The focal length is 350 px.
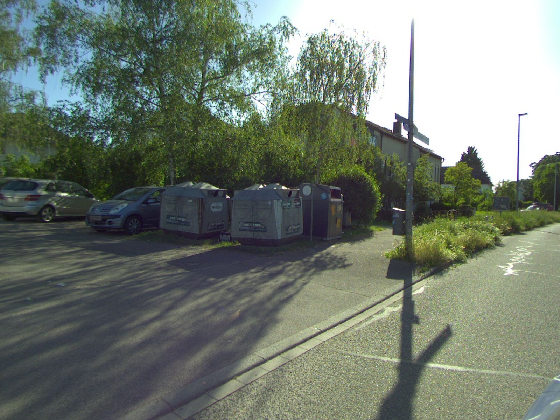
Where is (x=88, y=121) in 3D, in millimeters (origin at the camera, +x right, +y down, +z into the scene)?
(-8336, -3692, 15226)

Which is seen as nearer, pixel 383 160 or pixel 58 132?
pixel 58 132

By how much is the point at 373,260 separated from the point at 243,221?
134 inches

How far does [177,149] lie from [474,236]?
1244 centimetres

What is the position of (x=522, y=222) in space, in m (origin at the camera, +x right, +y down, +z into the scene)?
(14.67, 0.72, 20.81)

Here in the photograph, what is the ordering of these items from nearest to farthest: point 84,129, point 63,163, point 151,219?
1. point 151,219
2. point 84,129
3. point 63,163

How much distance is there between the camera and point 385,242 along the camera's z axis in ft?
37.0

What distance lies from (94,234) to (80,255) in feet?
10.2

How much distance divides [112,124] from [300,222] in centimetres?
924

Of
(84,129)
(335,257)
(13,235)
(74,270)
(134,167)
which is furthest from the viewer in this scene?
(134,167)

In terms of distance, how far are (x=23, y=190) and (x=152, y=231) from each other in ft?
20.7

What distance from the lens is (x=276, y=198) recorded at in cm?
857

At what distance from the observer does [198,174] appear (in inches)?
593

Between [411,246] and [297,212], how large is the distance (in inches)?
118

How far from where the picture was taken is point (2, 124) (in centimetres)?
2028

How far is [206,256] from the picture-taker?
7.46m

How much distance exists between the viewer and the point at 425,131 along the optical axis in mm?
9655

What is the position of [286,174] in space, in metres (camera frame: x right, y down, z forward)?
(0.27, -1.43, 14.58)

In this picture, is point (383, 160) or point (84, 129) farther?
point (383, 160)

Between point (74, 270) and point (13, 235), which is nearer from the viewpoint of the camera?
point (74, 270)

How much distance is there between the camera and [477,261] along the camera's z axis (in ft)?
29.4

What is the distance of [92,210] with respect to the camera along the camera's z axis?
33.4 feet

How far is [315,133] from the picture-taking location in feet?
43.0
